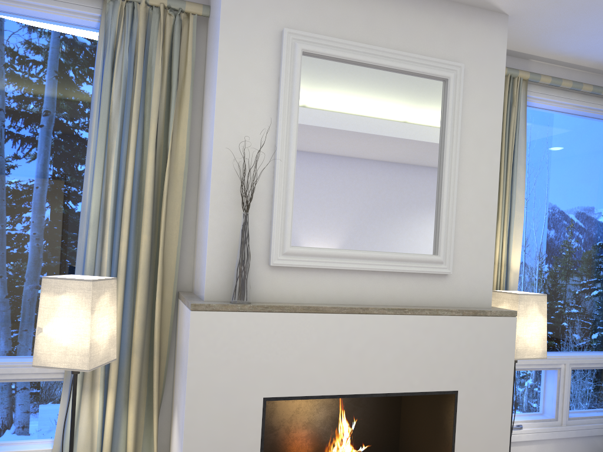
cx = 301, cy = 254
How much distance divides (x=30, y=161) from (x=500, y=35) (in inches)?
85.6

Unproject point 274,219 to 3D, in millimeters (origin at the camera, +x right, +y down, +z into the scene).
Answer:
(-106, -137, 2055)

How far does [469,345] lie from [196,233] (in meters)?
1.30

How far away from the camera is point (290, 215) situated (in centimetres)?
207

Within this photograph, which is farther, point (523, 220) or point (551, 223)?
point (551, 223)

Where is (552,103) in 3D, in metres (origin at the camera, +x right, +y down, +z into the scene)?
(1.45, -0.87, 3.02)

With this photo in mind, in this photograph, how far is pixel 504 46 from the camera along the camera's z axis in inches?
95.4

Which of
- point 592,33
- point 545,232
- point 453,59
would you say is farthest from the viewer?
point 545,232

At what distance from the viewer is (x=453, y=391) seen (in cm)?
226

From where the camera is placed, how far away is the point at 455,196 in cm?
232

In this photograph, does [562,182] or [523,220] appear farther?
[562,182]

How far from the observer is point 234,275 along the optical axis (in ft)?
6.48

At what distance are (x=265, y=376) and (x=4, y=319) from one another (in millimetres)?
1151

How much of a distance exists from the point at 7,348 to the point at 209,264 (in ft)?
3.21

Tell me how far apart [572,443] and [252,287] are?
2.31 m

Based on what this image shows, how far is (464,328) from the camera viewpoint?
7.44ft

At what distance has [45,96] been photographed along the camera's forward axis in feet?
7.32

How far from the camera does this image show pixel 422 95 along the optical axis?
228cm

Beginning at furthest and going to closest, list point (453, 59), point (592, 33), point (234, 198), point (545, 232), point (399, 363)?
point (545, 232) > point (592, 33) > point (453, 59) > point (399, 363) > point (234, 198)

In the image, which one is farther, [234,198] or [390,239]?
[390,239]

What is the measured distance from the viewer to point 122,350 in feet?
7.32

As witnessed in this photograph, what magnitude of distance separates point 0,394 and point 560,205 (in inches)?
122

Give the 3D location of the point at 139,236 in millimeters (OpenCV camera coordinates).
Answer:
(-689, -75, 2216)
